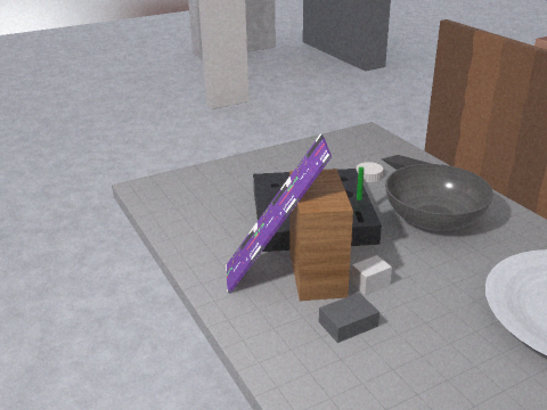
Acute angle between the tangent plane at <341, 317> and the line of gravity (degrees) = 90°
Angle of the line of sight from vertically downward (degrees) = 60°
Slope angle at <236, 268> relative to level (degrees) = 56°
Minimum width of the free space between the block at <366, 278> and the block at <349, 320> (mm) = 27 mm
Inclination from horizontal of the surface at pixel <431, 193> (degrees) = 39°
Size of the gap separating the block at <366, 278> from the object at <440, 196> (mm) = 110 mm
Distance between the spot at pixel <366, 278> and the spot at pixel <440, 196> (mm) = 301 mm
